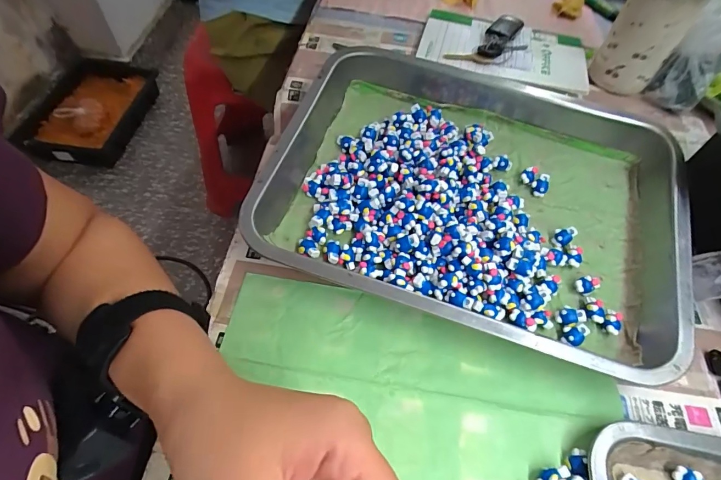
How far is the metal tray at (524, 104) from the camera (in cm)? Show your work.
Opposite edges: (240, 206), (693, 358)
Real size: about 44.4 cm
Size in the image = sqrt((693 - 240)^2 + (358 - 206)^2) = 478 px
Focal length: about 400 px
Depth = focal length * real size / size in the image = 400 * 44.4 / 478 = 37.2 cm
